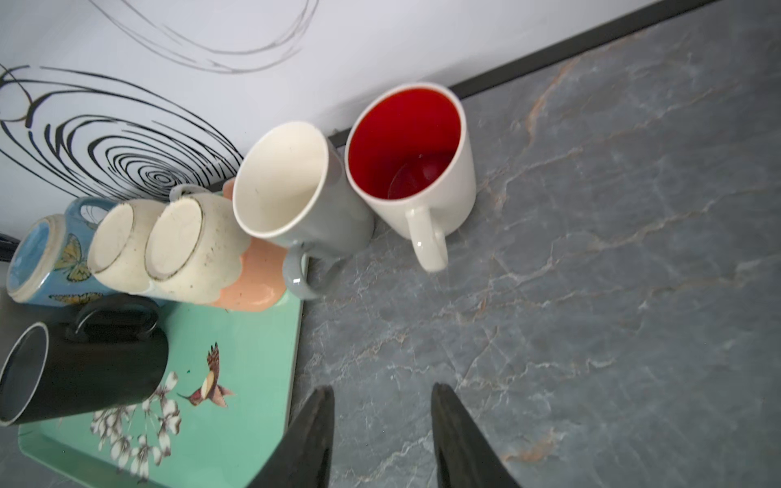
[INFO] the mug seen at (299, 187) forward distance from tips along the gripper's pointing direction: 0.159 m
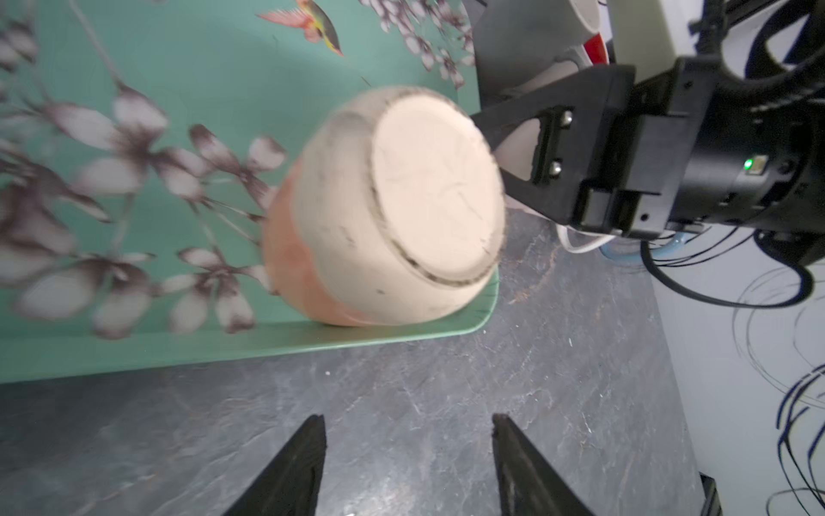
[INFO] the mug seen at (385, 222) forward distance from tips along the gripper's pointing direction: 0.018 m
